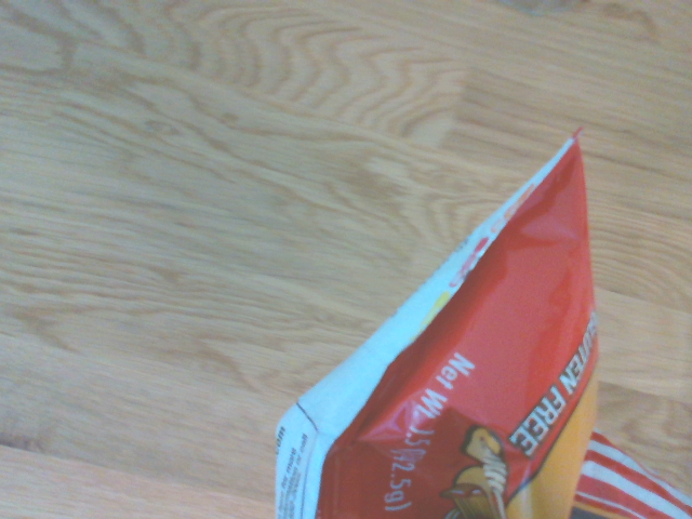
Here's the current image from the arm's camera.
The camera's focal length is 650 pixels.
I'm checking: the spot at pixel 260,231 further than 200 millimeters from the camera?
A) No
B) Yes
B)
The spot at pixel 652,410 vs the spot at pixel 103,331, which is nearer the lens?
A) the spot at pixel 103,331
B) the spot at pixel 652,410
A)
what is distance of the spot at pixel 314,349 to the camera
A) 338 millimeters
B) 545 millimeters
A)
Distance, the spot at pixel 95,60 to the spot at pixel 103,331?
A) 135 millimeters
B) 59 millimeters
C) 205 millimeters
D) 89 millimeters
A)
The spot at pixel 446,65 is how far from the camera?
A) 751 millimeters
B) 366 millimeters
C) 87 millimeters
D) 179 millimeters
B)
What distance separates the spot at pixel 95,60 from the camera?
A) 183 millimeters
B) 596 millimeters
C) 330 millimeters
C)
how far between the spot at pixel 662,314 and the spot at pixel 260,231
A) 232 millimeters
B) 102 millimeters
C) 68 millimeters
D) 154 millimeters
A)
